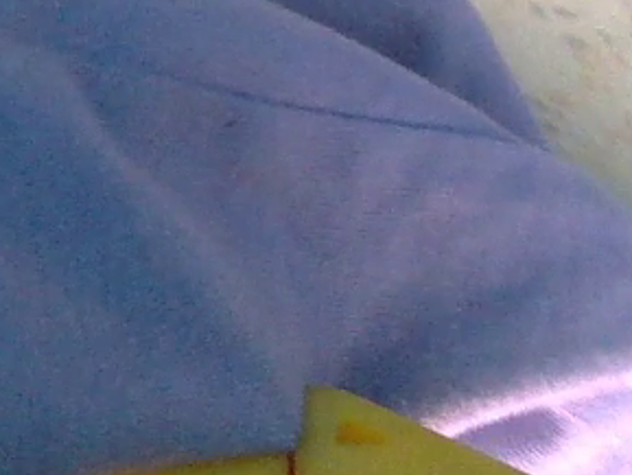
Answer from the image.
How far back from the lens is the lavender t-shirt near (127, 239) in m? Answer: 0.089
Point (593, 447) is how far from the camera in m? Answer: 0.128
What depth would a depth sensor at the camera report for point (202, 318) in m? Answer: 0.087
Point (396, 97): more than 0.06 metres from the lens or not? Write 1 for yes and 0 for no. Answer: 1
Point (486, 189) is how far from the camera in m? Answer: 0.116
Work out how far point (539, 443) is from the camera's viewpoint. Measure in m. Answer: 0.124
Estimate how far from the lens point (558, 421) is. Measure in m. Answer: 0.122
